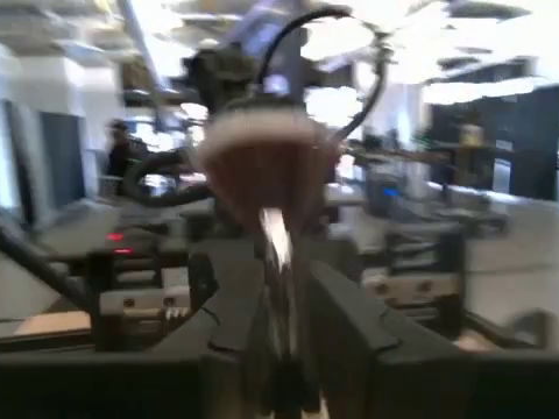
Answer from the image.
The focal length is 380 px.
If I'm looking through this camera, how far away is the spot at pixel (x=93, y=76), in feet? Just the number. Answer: 14
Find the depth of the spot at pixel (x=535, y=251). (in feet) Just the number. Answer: 11
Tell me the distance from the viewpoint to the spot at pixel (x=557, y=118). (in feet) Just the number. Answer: 14
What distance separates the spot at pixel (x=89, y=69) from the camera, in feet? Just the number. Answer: 14
